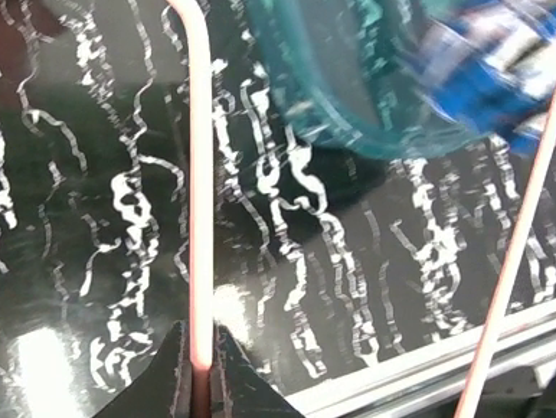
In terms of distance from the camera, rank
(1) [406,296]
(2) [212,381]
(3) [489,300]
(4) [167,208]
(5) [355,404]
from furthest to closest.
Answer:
(3) [489,300] → (1) [406,296] → (5) [355,404] → (4) [167,208] → (2) [212,381]

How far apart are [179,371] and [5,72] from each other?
1.217 feet

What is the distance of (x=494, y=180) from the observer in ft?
2.162

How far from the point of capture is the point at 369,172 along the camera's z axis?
1.848 feet

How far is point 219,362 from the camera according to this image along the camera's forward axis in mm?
109

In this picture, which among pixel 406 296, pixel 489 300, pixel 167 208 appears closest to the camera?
pixel 167 208

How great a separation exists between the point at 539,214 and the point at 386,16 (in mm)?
286

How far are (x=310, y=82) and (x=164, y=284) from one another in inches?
7.47

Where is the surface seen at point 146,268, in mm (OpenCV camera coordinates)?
(-100, 45, 418)

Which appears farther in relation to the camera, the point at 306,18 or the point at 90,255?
the point at 306,18

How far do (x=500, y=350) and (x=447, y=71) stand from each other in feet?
1.086

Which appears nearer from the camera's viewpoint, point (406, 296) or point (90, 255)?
point (90, 255)

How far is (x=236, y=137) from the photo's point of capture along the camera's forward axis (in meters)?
0.491

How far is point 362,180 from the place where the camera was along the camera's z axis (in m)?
0.555

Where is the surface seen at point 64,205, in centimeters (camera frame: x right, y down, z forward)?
(-15.6, -0.3, 39.7)

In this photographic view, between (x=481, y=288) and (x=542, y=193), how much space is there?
16.7cm

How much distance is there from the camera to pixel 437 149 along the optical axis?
507 mm

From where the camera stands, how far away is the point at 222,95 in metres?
0.495

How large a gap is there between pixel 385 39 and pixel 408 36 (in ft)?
0.113

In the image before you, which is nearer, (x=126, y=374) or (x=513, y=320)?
(x=126, y=374)

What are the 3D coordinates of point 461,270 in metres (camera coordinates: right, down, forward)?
(0.187, 0.064, 0.596)

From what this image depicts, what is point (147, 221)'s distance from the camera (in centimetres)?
42.8

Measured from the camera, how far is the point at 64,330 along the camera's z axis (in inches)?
14.72
